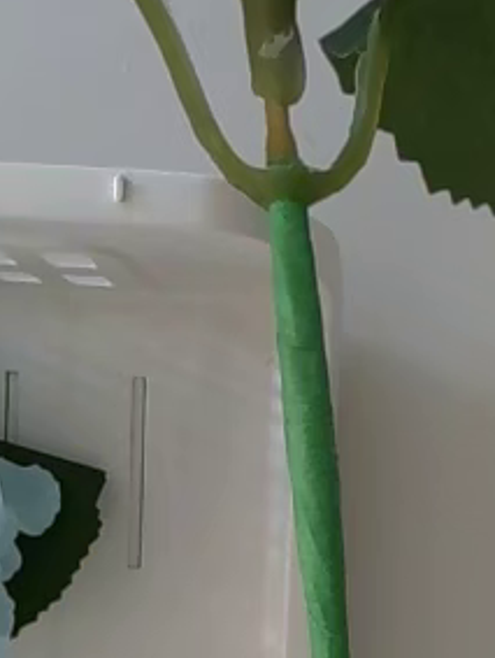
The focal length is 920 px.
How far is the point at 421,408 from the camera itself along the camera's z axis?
0.366m

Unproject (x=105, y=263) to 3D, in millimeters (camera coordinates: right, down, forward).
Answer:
(-45, -21, 306)

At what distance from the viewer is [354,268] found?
1.200 ft

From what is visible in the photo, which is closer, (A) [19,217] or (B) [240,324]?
(A) [19,217]

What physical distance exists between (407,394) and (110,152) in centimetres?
15.0

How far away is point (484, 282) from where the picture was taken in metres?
0.366

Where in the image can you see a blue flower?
[298, 428]

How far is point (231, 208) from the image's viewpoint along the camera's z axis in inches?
9.84

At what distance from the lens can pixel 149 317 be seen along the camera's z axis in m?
0.356

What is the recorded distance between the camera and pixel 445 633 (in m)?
0.365

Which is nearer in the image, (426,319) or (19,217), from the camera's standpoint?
(19,217)

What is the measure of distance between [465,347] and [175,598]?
153 mm

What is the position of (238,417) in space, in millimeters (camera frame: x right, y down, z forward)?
(-3, 35, 357)

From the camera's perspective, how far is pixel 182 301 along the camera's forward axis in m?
0.356

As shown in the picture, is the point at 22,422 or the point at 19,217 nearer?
the point at 19,217

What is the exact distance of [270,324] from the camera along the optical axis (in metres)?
0.358

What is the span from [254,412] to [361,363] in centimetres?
4.8

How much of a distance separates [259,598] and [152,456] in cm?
7.0
